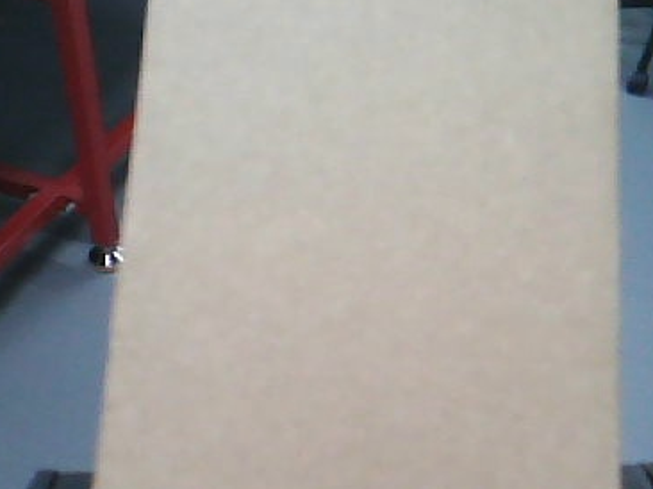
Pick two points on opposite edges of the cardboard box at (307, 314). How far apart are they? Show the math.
Real size ≈ 4.6 cm
Opposite edges: (113, 314), (618, 314)
Size in the image = 618 − 113 = 505 px
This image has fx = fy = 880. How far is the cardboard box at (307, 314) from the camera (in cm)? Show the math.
Distance from the camera = focal length × real size ÷ size in the image = 880 × 4.6 ÷ 505 = 8.0 cm
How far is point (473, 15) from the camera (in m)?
0.087
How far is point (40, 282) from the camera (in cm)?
140.6
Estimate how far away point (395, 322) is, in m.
0.081
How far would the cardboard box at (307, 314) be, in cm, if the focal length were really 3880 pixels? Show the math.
Distance from the camera = focal length × real size ÷ size in the image = 3880 × 4.6 ÷ 505 = 35.3 cm
